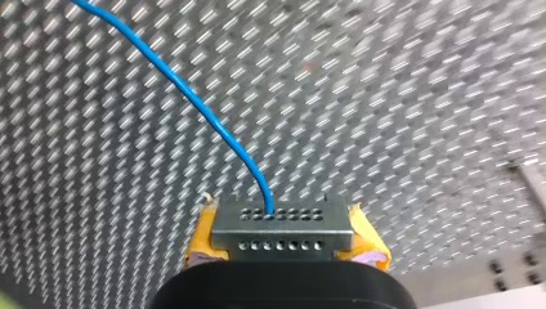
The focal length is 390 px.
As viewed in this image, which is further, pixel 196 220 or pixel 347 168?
pixel 196 220

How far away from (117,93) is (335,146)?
16.8 cm

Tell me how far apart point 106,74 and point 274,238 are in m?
0.226

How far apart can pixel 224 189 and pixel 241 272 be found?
25.7 centimetres

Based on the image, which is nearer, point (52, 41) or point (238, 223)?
point (238, 223)

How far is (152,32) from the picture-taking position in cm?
25.8

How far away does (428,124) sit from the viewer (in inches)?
11.12

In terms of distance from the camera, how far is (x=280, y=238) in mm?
108

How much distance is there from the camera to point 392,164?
30.7 cm

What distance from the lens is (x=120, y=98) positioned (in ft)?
0.954

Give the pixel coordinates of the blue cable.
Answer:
(188,94)

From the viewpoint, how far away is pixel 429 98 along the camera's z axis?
270 millimetres

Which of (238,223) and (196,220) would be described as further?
(196,220)

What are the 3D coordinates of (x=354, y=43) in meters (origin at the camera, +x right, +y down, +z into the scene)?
(0.052, -0.079, 0.251)

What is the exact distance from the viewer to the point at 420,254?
1.206ft

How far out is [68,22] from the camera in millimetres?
259

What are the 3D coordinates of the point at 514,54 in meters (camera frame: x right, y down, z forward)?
(0.152, -0.070, 0.247)

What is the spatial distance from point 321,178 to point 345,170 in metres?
0.021
